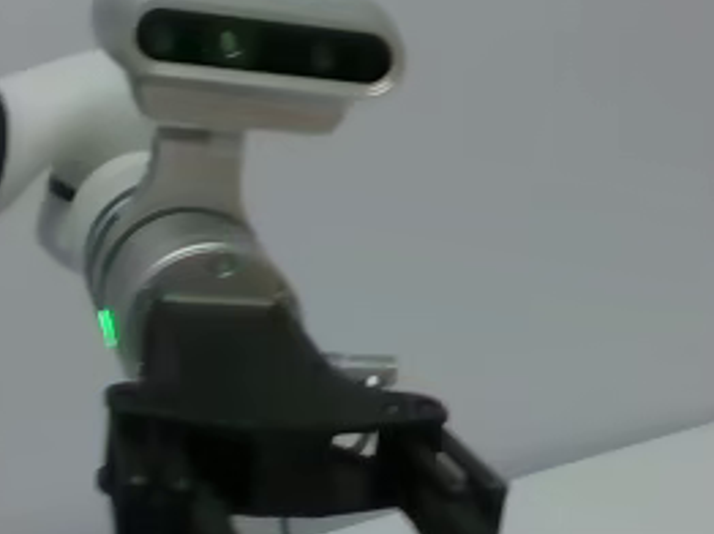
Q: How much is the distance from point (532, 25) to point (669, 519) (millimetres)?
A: roughly 290 mm
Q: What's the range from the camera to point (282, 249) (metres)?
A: roughly 0.931 m
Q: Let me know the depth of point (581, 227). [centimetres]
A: roughly 95.9 cm
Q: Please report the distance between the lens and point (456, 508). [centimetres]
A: roughly 49.9 cm
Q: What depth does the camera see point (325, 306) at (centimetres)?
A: roughly 94.0 cm
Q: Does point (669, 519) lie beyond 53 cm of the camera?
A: yes
